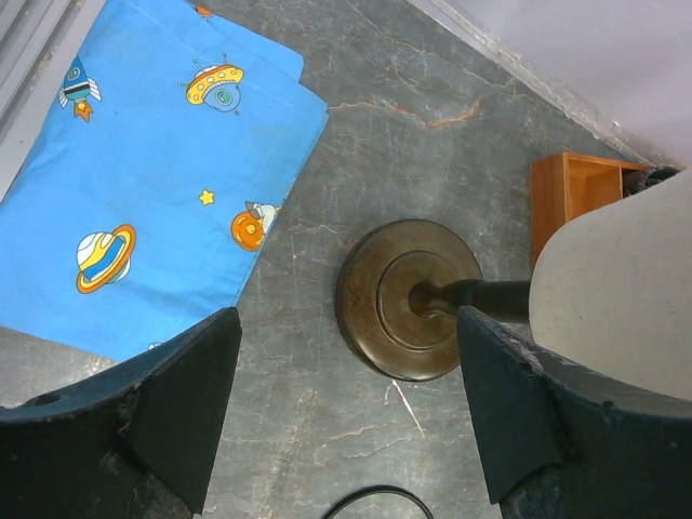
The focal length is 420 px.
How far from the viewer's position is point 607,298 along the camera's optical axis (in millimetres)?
169

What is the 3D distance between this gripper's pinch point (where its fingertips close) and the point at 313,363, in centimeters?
24.1

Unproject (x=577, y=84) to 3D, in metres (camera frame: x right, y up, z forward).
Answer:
(0.257, 0.199, 0.477)

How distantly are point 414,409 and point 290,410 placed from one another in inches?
4.88

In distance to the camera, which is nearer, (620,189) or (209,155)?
(209,155)

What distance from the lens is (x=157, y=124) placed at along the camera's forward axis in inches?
12.87

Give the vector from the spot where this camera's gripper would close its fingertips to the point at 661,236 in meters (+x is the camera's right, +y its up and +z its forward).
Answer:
(0.116, 0.027, 0.004)

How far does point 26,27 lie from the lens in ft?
1.082

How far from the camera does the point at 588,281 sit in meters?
0.179

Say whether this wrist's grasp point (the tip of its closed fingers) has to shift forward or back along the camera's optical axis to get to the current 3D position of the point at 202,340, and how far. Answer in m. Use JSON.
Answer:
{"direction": "back", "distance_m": 0.038}

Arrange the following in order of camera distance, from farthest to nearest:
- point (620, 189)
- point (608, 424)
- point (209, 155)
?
point (620, 189)
point (209, 155)
point (608, 424)

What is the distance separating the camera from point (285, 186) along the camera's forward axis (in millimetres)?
368

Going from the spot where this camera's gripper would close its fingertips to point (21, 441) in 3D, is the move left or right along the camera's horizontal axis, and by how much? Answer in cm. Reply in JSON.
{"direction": "left", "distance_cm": 3.7}

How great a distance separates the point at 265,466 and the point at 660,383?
0.306m

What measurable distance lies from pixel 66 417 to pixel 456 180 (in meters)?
0.429

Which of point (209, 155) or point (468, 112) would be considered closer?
point (209, 155)

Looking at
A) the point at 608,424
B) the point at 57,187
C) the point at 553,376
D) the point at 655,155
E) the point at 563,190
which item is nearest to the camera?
the point at 608,424

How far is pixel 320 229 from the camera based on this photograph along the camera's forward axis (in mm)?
388

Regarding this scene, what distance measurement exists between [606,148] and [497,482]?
0.556 metres

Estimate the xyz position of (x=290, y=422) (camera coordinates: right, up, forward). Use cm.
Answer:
(-5.4, -14.2, 36.5)

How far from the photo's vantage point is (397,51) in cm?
43.0

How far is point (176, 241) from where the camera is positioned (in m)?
0.331

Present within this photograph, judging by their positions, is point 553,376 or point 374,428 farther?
point 374,428

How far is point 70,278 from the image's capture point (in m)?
0.304

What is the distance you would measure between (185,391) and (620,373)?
0.160 metres

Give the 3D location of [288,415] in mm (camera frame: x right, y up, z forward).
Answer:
(-56, -136, 365)

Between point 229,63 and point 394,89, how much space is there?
0.530ft
